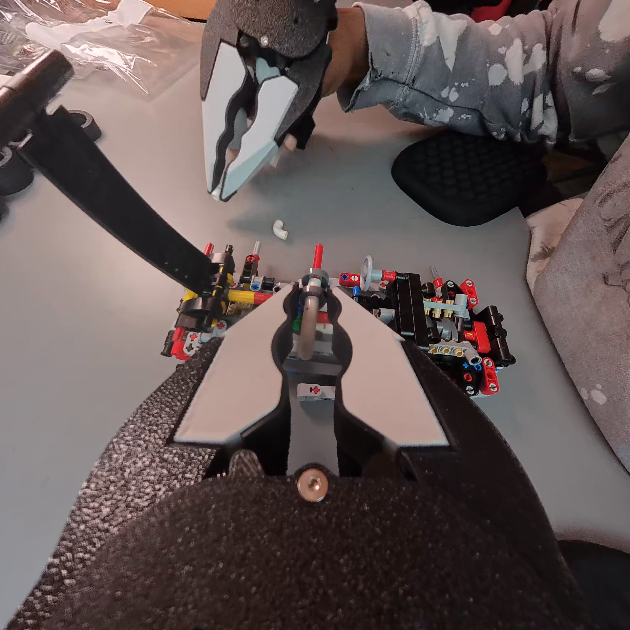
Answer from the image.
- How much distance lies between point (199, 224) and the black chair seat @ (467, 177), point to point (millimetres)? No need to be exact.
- 278mm
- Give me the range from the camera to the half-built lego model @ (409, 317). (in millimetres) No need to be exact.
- 163mm
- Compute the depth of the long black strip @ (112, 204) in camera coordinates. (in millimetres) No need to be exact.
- 101mm
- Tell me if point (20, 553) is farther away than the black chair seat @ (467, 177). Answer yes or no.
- no
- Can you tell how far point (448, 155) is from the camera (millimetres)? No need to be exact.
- 296mm
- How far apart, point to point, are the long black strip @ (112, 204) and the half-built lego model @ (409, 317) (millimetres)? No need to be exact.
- 155mm
